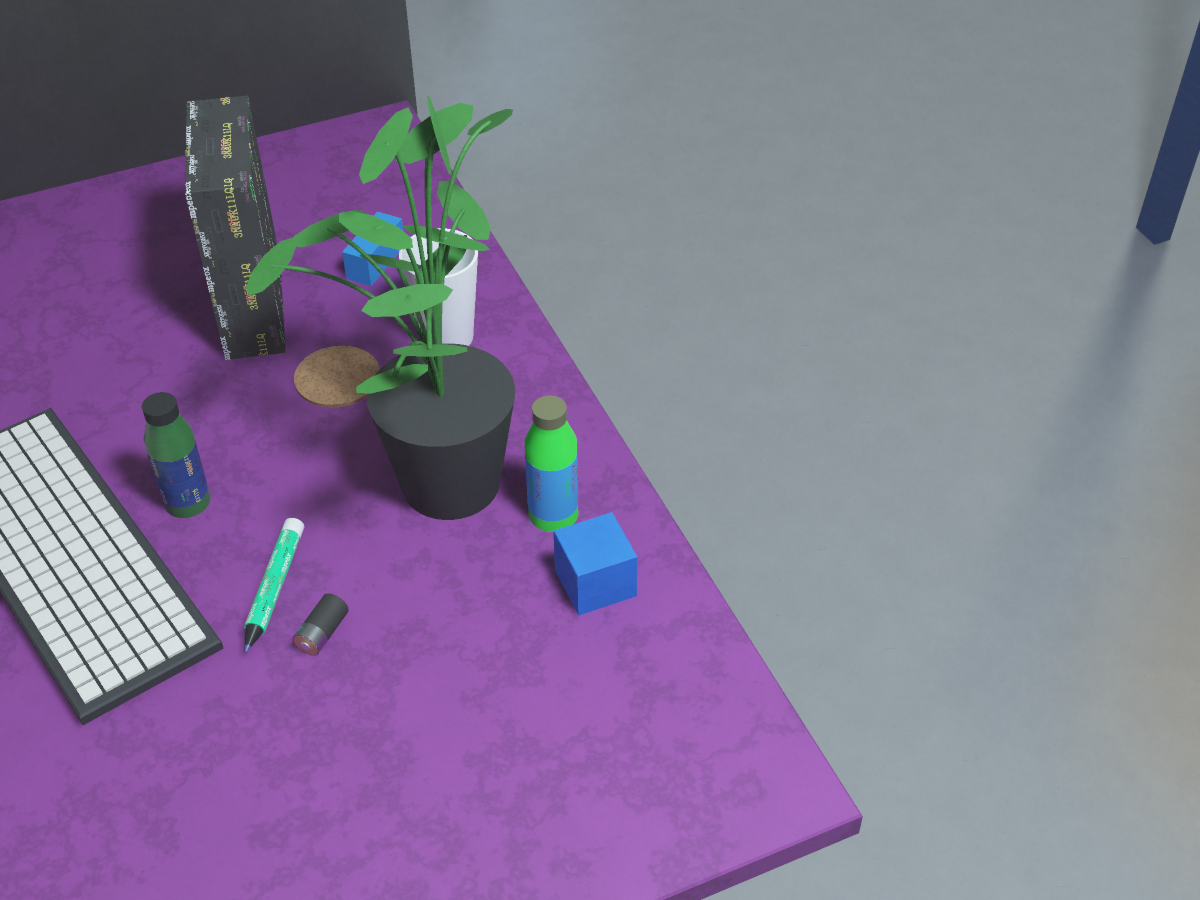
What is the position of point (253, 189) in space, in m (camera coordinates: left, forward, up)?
(0.326, 1.467, 0.245)

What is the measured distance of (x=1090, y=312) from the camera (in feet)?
8.520

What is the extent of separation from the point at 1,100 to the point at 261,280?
60.7cm

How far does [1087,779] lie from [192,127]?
52.57 inches

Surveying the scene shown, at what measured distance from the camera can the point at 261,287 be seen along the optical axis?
128.4 cm

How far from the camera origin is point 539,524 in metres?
1.434

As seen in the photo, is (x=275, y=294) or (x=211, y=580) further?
(x=275, y=294)

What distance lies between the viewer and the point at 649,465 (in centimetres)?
236.0

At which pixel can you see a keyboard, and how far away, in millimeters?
(87,576), 1380 millimeters

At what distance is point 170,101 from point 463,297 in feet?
1.630

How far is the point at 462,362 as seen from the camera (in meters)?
1.420

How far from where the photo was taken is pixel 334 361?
1590mm

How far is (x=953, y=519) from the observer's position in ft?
7.489

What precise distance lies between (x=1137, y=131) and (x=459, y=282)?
1887mm

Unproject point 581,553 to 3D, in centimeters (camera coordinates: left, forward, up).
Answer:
(1.6, 134.5, -8.9)

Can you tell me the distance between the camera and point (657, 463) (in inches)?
93.02

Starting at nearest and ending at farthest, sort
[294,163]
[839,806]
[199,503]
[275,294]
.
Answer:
[839,806]
[199,503]
[275,294]
[294,163]

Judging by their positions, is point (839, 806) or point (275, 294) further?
point (275, 294)
